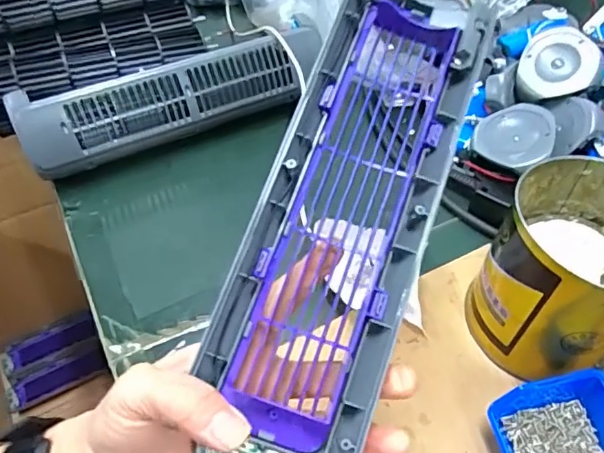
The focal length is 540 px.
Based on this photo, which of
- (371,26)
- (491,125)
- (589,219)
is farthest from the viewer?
(491,125)

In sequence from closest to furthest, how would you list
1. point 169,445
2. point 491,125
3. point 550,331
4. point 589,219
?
point 169,445 < point 550,331 < point 589,219 < point 491,125

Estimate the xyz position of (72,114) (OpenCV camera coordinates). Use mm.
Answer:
(-200, -97, 490)

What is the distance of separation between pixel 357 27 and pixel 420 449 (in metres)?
0.28

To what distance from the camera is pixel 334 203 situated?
0.956 feet

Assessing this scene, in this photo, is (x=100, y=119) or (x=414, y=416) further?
(x=100, y=119)

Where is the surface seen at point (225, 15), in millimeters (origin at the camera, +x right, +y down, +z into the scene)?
(-96, -267, 710)

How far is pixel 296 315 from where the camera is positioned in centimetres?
27.4

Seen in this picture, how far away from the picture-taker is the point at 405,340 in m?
0.41

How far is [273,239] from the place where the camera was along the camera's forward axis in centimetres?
27.3

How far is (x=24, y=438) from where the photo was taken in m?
0.28

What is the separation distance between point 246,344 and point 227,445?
0.06 meters

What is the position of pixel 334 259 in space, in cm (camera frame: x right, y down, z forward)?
(1.8, 1.8, 28.6)

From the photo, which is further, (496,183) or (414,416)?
(496,183)

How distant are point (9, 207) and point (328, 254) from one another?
2.782 feet

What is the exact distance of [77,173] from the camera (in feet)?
1.70

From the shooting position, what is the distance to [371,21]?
31.5cm

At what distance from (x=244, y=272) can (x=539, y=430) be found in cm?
24.8

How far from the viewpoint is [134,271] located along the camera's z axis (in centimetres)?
46.9

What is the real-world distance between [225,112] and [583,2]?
0.45 meters

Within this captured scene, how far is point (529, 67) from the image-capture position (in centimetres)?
52.2

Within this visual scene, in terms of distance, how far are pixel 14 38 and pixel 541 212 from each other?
0.50m

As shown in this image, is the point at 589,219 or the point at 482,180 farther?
the point at 482,180
